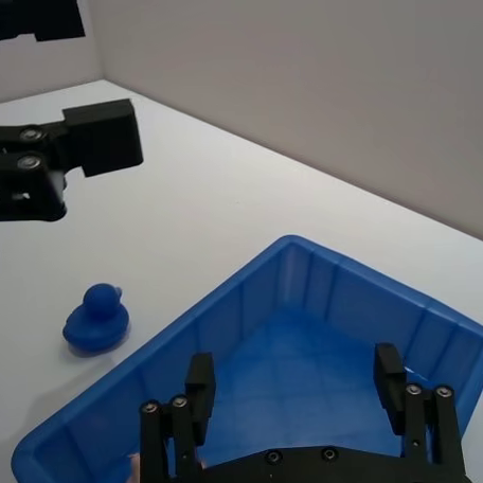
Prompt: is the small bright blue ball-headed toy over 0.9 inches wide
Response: Yes.

